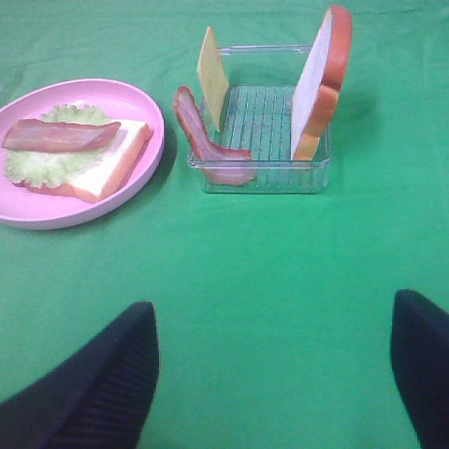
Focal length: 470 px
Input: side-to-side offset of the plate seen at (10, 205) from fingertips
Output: left 0.248 meters
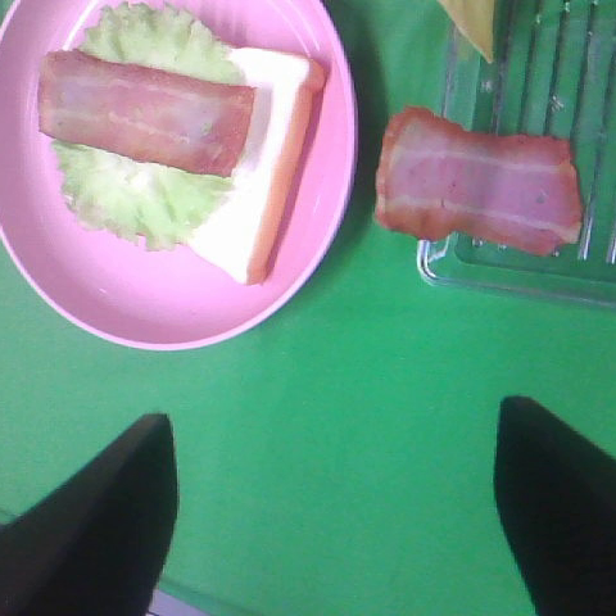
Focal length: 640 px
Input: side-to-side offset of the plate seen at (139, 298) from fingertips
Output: left 0.099 meters
